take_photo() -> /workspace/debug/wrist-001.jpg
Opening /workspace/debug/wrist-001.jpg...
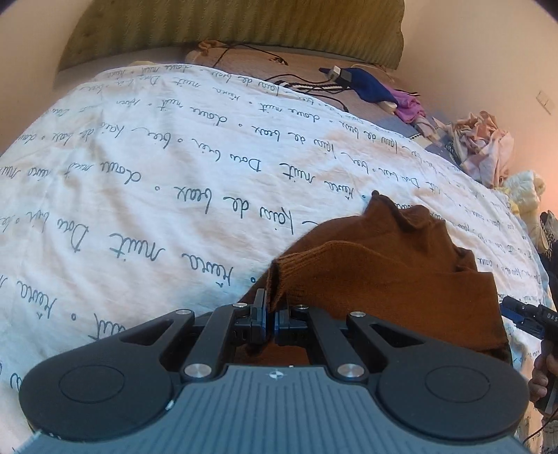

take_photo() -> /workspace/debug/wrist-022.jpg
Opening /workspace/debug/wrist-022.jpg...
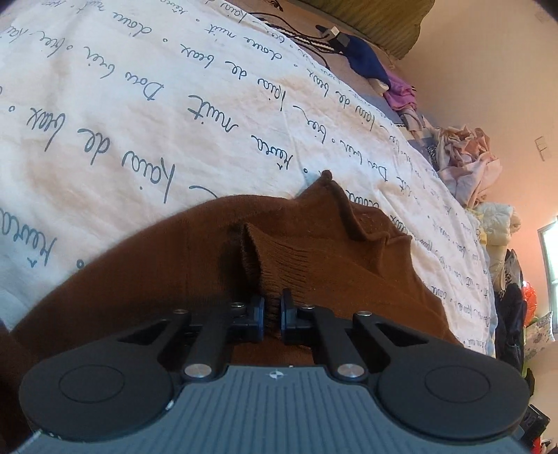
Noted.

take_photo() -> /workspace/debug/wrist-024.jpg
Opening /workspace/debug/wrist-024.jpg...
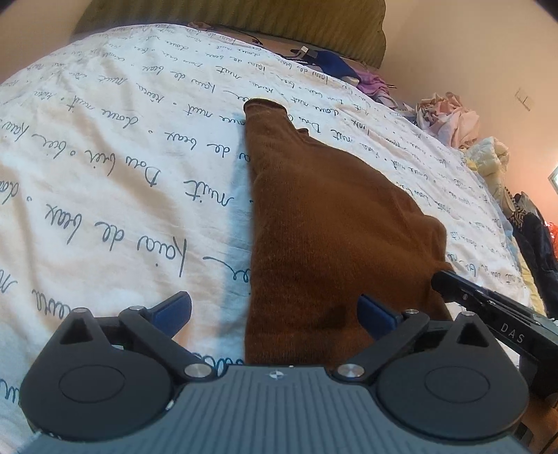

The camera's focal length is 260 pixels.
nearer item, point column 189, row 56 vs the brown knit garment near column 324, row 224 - The brown knit garment near column 324, row 224.
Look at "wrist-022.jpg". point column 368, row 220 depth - 0.250 m.
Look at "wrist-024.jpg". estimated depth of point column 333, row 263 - 0.160 m.
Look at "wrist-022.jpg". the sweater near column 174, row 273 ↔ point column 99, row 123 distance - 0.103 m.
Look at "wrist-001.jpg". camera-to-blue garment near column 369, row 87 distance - 0.746 m.
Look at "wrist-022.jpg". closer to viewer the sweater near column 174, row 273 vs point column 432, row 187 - The sweater near column 174, row 273.
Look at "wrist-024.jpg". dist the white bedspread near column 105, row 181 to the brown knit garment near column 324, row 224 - 0.171 m.
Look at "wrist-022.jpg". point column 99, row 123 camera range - 0.122 m.
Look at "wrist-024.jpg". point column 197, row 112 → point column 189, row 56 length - 0.179 m.
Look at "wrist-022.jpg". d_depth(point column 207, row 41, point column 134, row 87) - 0.054 m.
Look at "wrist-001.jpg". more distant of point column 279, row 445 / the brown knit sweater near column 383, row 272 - The brown knit sweater near column 383, row 272.
